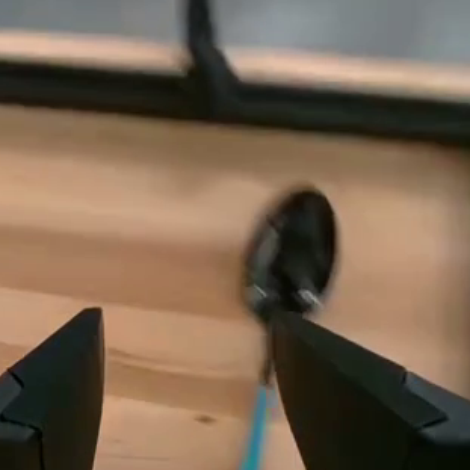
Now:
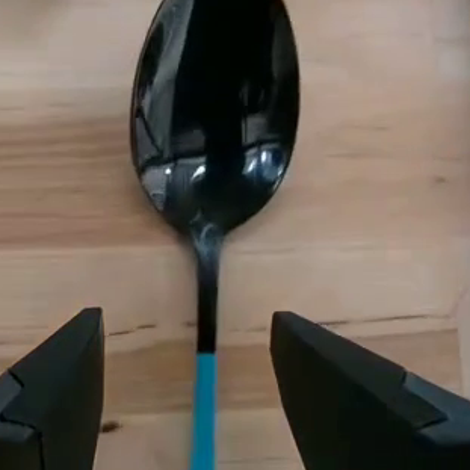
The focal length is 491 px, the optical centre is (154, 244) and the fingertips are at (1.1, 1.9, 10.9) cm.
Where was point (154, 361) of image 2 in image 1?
[234, 386]
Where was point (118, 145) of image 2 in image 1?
[232, 264]
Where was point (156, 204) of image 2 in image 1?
[252, 303]
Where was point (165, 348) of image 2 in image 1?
[241, 380]
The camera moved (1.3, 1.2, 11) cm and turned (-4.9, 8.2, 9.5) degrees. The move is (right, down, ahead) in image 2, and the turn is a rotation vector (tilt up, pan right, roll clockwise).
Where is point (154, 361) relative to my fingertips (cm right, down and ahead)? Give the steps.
Match in image 1: (234, 386)
Lens distortion: small, but there's too little parallax to triangulate reliably
Depth by eye ≈ 12.9 cm
Right of the camera = (x - centre x) * depth / focal length = (154 - 154) * 12.9 / 491 = 0.0 cm
Down from the camera = (y - centre y) * depth / focal length = (361 - 244) * 12.9 / 491 = 3.1 cm
Offset = (right, down, depth) - fingertips = (0.0, 3.1, 12.9) - (1.1, 1.9, 10.9) = (-1.1, 1.2, 2.0) cm
Between the fingers? no
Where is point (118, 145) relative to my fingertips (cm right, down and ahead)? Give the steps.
Match in image 1: (232, 264)
Lens distortion: small
Corrected for the turn = (232, 264) rotated by (4.9, -8.2, -9.5) degrees = (160, 215)
Shift in y = 215 - 145 = 70 px
Pixels from centre = 215 - 244 = -29 px
Depth = (focal length * move down - pixels from centre * move ahead) / shift = (491 * 1.2 - (-29) * 11) / 70 = (589.2 - (-319)) / 70 = 908.2 / 70 = 13.0 cm
Right of the camera = (x - centre x) * depth / focal length = (118 - 154) * 13.0 / 491 = -1.0 cm
Down from the camera = (y - centre y) * depth / focal length = (145 - 244) * 13.0 / 491 = -2.6 cm
Offset = (right, down, depth) - fingertips = (-1.0, -2.6, 13.0) - (1.1, 1.9, 10.9) = (-2.1, -4.5, 2.1) cm
Between the fingers? no
